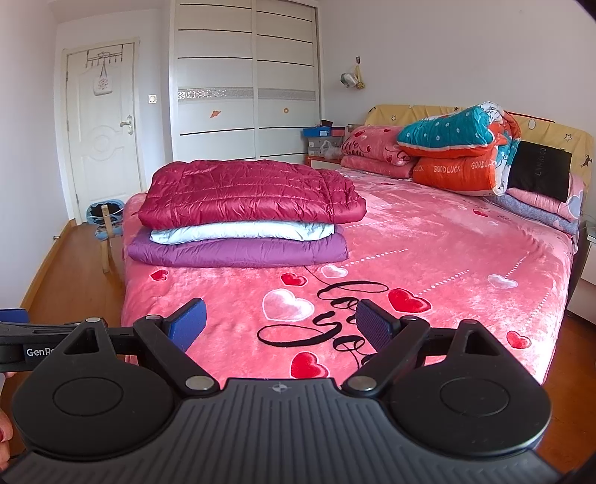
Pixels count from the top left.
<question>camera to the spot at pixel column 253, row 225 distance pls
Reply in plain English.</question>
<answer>From where the picture was taken, the spot at pixel column 253, row 225 is about 62.4 centimetres away.</answer>
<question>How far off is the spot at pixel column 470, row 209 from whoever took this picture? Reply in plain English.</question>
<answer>The spot at pixel column 470, row 209 appears at a camera distance of 103.2 centimetres.</answer>
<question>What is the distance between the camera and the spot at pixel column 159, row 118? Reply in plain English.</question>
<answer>Measured from the camera, the spot at pixel column 159, row 118 is 231.6 centimetres away.</answer>
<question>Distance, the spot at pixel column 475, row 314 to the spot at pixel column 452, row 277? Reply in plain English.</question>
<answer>Straight-line distance, the spot at pixel column 475, row 314 to the spot at pixel column 452, row 277: 14.4 centimetres.</answer>
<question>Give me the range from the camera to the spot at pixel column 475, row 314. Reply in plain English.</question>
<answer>The camera sees the spot at pixel column 475, row 314 at a depth of 46.3 centimetres.</answer>
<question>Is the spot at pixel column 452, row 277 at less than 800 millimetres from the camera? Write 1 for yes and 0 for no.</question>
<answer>1</answer>
